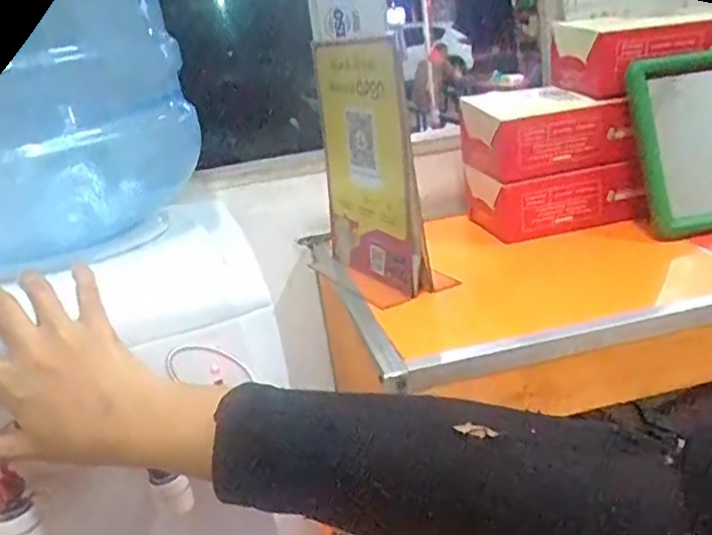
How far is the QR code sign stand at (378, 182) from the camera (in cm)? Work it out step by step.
Edges: (364, 38), (402, 298)
Real size ≈ 22.5 cm
Size in the image = √((402 − 364)² + (298 − 38)²) = 263 px
Focal length ≈ 660 px
Distance = focal length × real size / size in the image = 660 × 22.5 / 263 = 56.5 cm
